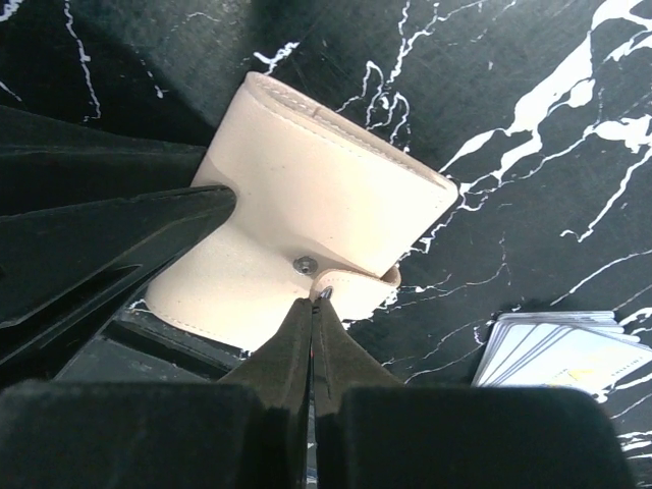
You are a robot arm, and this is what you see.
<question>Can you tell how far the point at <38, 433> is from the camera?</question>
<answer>3.0 cm.</answer>
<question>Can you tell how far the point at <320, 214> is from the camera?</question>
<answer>14.6 cm.</answer>
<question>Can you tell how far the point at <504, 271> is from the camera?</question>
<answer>18.7 cm.</answer>
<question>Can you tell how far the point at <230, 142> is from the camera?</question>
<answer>13.3 cm.</answer>
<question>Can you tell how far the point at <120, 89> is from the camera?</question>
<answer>13.1 cm.</answer>
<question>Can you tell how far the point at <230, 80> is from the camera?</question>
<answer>13.0 cm.</answer>
